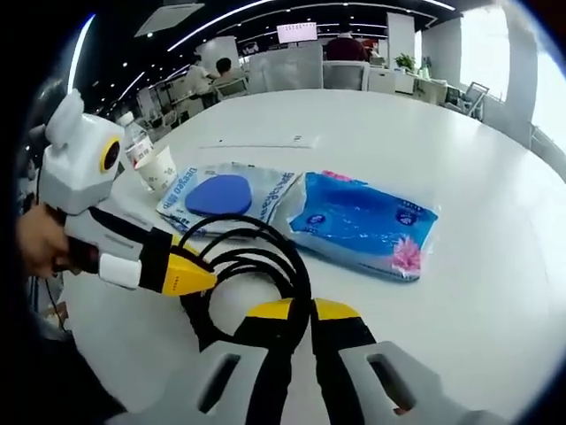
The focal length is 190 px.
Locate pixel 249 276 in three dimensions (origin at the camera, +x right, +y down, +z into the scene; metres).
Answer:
(-0.048, 0.059, 0.171)

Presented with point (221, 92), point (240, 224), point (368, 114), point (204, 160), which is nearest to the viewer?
point (240, 224)

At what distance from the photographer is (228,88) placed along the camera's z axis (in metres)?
2.138

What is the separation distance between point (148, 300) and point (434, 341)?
306 millimetres

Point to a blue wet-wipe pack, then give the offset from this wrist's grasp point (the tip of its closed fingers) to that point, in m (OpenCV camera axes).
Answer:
(367, 221), offset (0.053, -0.050, 0.039)

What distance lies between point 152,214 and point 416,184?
1.429 feet

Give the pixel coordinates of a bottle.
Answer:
(133, 137)

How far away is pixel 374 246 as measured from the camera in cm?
15.5

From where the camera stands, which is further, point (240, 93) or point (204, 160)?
point (240, 93)

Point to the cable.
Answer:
(256,257)

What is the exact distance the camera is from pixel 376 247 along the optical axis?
0.154 meters

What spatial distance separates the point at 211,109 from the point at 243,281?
96.7 centimetres

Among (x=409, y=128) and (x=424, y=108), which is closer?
(x=409, y=128)

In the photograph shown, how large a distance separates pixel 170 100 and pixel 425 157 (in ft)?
17.792

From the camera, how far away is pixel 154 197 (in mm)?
296

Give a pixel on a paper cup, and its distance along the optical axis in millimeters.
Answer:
[159, 168], 234 millimeters

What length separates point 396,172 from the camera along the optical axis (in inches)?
10.11

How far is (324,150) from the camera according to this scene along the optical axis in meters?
0.316

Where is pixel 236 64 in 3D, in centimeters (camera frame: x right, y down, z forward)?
(-94.5, -229.6, 203.0)

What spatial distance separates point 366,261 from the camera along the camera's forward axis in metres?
0.153

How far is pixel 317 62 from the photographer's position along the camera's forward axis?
73.4cm
